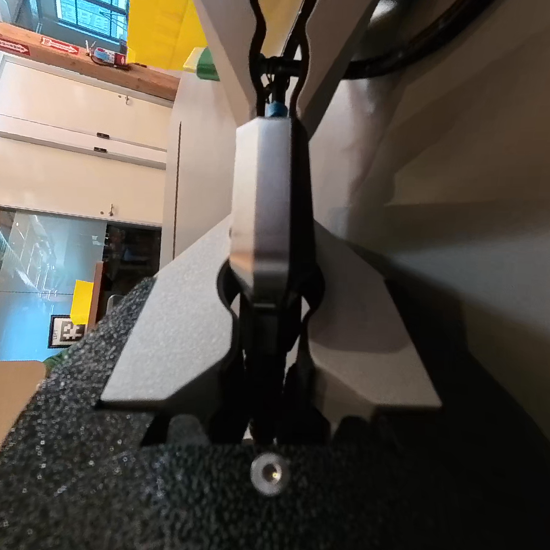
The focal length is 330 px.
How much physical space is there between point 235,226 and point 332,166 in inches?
3.79

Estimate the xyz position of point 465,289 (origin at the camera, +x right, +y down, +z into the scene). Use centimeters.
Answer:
(5.3, 0.3, 9.2)

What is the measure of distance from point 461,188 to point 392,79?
5.7 centimetres

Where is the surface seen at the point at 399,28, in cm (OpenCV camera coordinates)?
(4.8, -9.5, 11.8)

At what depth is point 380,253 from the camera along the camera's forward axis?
4.75 inches

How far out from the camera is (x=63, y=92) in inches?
163.29

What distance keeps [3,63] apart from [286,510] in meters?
5.895

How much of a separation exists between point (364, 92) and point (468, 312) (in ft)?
0.326

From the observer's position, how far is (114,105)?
4.428m

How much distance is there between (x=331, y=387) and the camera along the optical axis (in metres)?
0.071

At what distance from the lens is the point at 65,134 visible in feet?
13.035

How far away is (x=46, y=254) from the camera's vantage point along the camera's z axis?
357.7 cm

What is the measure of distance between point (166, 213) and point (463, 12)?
0.640 meters

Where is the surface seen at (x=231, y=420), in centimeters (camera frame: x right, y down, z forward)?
(-1.1, 3.5, 8.3)

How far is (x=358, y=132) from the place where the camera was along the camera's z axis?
13.6 centimetres

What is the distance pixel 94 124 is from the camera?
4218 mm

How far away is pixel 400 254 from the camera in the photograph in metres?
0.113
